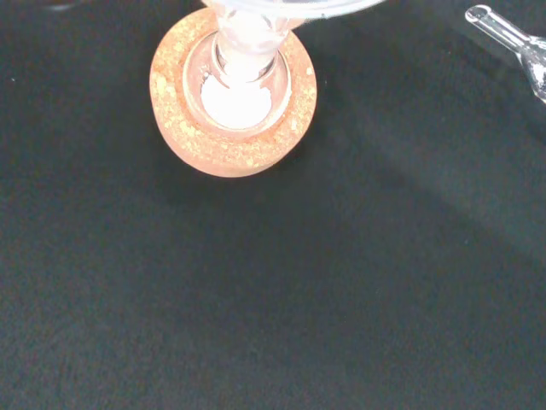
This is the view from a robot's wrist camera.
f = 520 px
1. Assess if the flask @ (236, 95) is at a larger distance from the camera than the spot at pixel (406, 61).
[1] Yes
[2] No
[2] No
